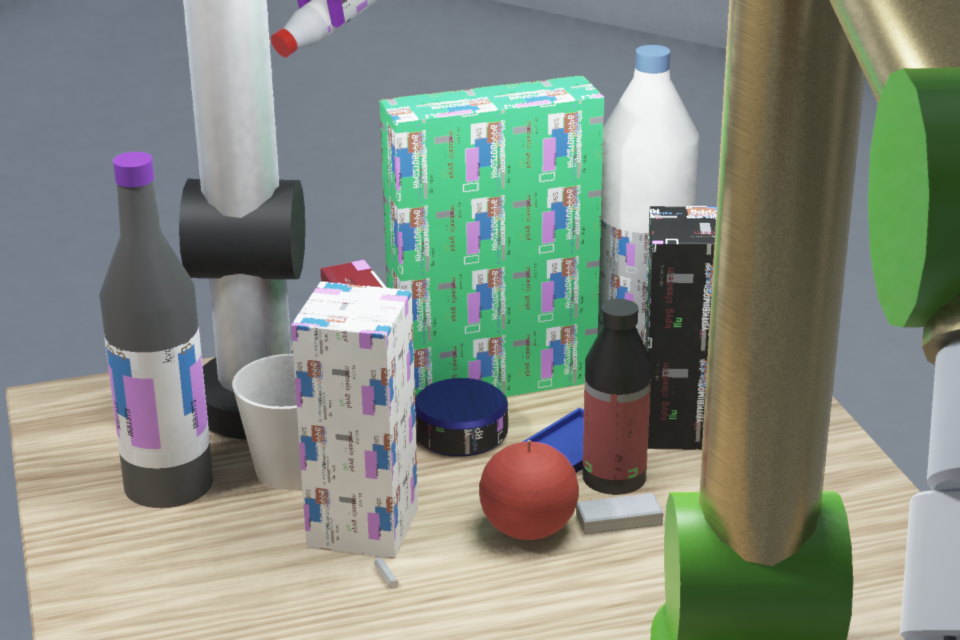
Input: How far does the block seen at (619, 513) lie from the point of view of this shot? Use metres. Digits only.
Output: 1.44
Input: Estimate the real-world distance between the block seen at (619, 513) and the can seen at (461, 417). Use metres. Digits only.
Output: 0.18
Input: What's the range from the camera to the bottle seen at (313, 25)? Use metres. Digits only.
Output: 1.98
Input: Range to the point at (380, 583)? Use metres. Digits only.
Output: 1.39
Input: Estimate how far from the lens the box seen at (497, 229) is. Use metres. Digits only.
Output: 1.55
